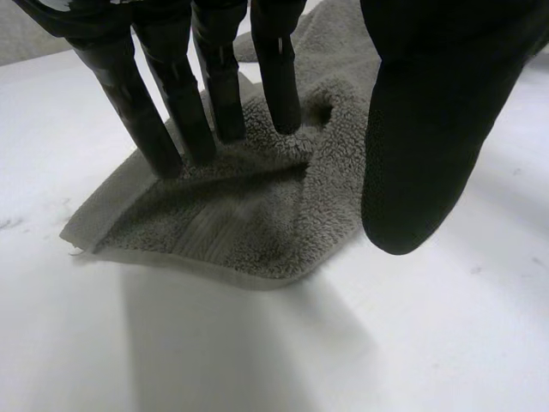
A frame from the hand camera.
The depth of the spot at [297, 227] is 0.197 m.
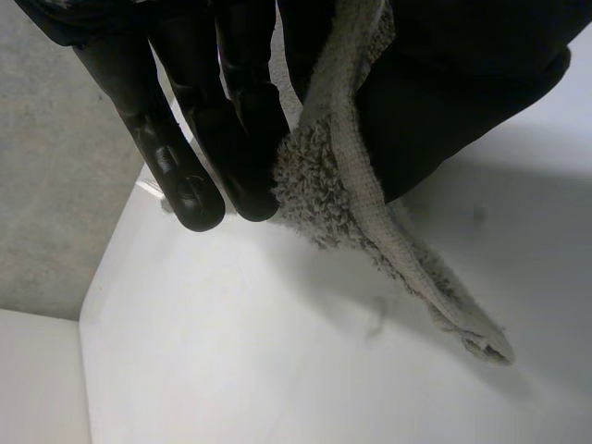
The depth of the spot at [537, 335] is 0.105 m.
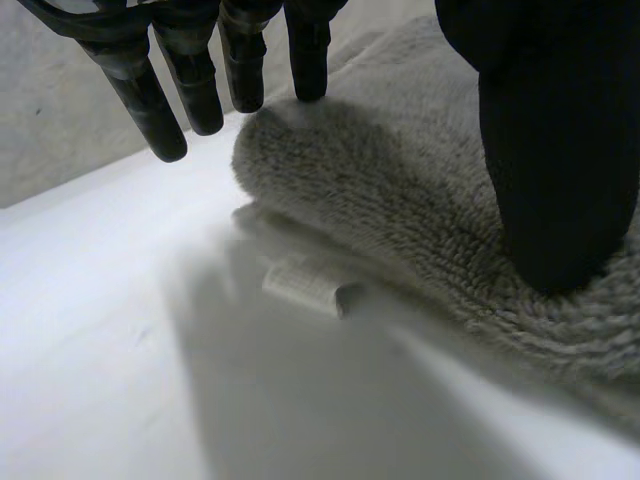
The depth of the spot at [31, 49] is 0.513 m.
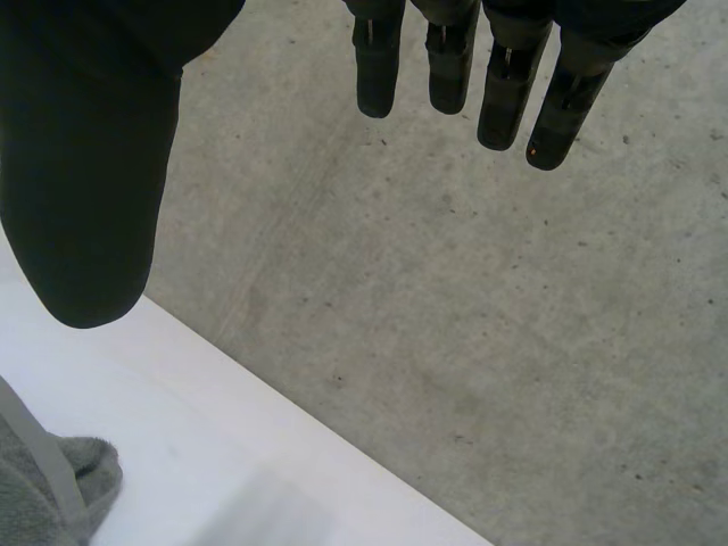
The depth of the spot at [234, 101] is 0.724 m.
